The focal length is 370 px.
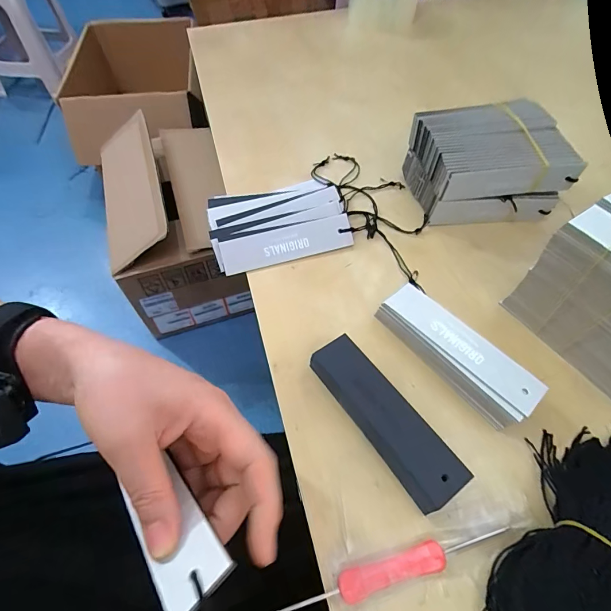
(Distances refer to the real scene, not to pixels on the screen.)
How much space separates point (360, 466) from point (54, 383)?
8.04 inches

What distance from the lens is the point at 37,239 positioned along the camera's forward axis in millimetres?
1590

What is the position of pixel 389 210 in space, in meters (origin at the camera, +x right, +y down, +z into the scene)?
(0.090, -0.101, 0.399)

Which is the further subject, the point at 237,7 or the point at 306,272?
the point at 237,7

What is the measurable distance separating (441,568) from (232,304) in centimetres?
96.0

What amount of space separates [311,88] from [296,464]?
0.547m

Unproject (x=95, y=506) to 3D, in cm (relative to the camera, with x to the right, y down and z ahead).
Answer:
(-18.0, 17.2, 32.0)

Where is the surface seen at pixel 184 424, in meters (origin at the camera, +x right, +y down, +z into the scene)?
(-0.065, 0.064, 0.202)

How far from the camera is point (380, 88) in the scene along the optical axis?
1.762ft

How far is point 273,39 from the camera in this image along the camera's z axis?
64.8cm

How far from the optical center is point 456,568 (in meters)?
0.225

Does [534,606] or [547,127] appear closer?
[534,606]

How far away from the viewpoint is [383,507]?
9.59 inches

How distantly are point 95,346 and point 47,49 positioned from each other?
2747mm

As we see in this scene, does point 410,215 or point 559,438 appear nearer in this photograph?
point 559,438

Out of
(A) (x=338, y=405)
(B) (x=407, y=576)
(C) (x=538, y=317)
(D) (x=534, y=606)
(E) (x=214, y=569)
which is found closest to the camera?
(E) (x=214, y=569)

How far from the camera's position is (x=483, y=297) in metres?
0.350

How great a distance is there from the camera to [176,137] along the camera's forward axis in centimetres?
118.5

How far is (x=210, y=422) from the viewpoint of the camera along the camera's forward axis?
0.201m

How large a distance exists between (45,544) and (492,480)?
33.4cm

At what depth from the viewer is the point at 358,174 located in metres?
0.433

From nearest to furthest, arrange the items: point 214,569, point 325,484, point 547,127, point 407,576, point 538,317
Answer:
point 214,569 < point 407,576 < point 325,484 < point 538,317 < point 547,127

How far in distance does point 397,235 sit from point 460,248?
6.4 cm
